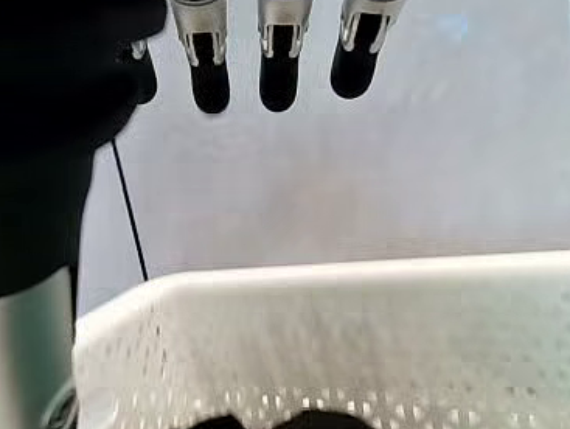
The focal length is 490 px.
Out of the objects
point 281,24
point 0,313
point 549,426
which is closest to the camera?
point 0,313

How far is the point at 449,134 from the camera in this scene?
1.393 ft

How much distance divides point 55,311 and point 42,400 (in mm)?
15

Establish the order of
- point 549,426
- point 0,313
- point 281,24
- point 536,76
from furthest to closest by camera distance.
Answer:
point 536,76, point 549,426, point 281,24, point 0,313

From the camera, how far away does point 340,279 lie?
27.6 centimetres

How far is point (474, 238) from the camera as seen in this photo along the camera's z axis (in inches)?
16.97

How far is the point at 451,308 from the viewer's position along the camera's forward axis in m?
0.27

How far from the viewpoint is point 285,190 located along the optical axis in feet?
1.54

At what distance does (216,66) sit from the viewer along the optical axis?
0.530 ft

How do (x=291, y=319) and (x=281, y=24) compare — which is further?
(x=291, y=319)

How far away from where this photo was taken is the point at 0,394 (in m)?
0.07

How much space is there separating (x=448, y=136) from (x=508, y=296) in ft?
0.66

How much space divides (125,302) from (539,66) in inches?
13.98

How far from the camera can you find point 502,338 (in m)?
0.26

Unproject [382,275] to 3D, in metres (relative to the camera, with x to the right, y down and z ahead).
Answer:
(0.052, 0.033, 0.271)

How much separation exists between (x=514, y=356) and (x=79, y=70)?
263 mm

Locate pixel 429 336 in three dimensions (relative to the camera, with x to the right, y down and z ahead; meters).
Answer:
(0.076, 0.065, 0.270)

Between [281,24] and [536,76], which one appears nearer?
[281,24]

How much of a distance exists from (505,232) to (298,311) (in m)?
0.23

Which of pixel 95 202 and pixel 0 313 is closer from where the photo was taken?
pixel 0 313

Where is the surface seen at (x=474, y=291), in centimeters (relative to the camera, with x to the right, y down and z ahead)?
(9.5, 3.9, 26.0)

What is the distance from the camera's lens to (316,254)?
47.1cm
